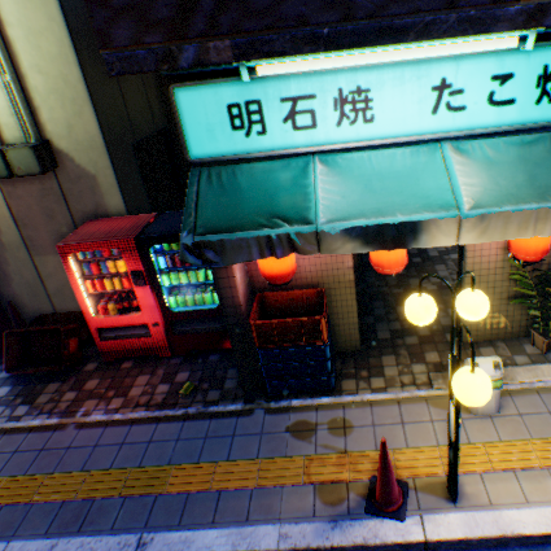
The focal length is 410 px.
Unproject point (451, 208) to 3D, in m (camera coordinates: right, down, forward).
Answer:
(1.60, -0.61, 3.54)

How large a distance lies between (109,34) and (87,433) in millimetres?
4954

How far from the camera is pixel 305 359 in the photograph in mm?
5457

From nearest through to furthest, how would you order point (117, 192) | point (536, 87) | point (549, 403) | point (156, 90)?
point (536, 87)
point (549, 403)
point (117, 192)
point (156, 90)

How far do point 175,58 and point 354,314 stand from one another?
415 centimetres

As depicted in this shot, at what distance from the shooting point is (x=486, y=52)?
131 inches

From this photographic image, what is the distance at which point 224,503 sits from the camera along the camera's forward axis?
4741 mm

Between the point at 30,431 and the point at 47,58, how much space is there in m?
4.95

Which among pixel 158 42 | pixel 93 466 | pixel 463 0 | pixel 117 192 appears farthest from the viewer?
pixel 117 192

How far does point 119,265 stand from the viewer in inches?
250

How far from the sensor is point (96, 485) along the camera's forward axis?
5.25 metres

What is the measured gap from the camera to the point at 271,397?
5.86 metres

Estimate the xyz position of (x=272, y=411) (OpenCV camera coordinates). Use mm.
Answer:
(13, 1705, 5630)

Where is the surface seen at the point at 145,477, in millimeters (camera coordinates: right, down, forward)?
(-1399, 2219, 5208)

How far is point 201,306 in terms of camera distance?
21.4ft

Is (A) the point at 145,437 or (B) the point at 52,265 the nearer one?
(A) the point at 145,437

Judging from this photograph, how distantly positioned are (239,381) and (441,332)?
3100 mm

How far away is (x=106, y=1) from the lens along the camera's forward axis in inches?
106

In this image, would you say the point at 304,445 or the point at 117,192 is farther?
the point at 117,192

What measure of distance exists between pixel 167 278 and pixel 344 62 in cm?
423

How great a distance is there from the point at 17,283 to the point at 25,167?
2.39 m

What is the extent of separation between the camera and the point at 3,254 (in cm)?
745

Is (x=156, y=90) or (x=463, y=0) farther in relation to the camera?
(x=156, y=90)
